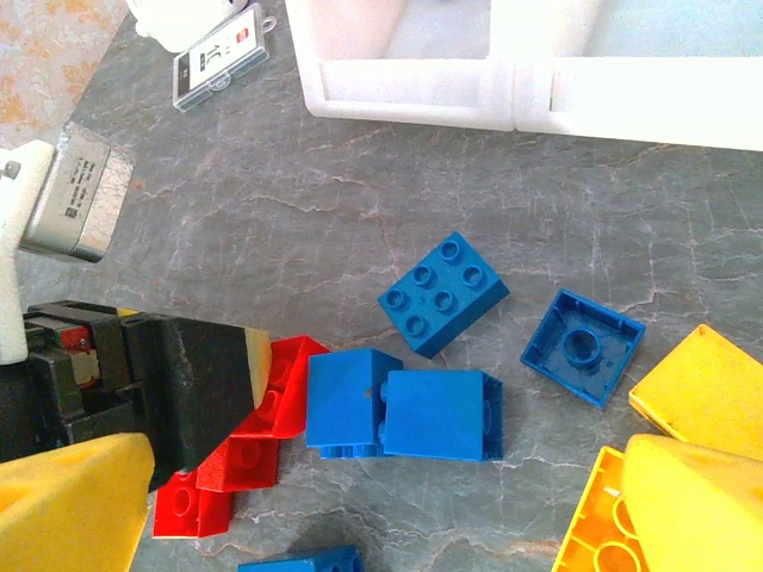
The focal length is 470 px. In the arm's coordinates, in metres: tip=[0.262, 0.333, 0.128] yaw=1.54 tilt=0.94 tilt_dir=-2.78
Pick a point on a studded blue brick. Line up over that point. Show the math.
Studded blue brick: pixel (444, 414)
Going straight down, the gripper lands at: (516, 463)
Gap right in the image ≈ -0.017 m
Gap up in the image ≈ 0.017 m
Image right, in the arm's axes = (cos(yaw), sin(yaw)) = (cos(1.54), sin(1.54)) = (0.031, 1.000)
Image up, in the arm's axes = (-sin(yaw), cos(yaw)) = (-1.000, 0.031)
Move = gap right × image right + gap up × image up = -0.017 × (0.031, 1.000) + 0.017 × (-1.000, 0.031) = (-0.018, -0.016) m
New position = tip + move = (0.262, 0.333) + (-0.018, -0.016) = (0.244, 0.317) m
Length of the move = √((-0.018)² + (-0.016)²) = 0.024 m
Lined up before the move (within 0.02 m)? 0.024 ≥ 0.02, so no
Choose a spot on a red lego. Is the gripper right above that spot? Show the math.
Red lego: pixel (188, 511)
Going straight down, the gripper lands at: (516, 463)
Gap right in the image ≈ -0.150 m
Gap up in the image ≈ -0.021 m
Image right, in the arm's axes = (cos(yaw), sin(yaw)) = (cos(1.54), sin(1.54)) = (0.031, 1.000)
Image up, in the arm's axes = (-sin(yaw), cos(yaw)) = (-1.000, 0.031)
Move = gap right × image right + gap up × image up = -0.150 × (0.031, 1.000) + (-0.021) × (-1.000, 0.031) = (0.016, -0.151) m
New position = tip + move = (0.262, 0.333) + (0.016, -0.151) = (0.278, 0.182) m
Length of the move = √(0.016² + (-0.151)²) = 0.152 m
Lined up (within 0.02 m)? 0.152 ≥ 0.02, so no
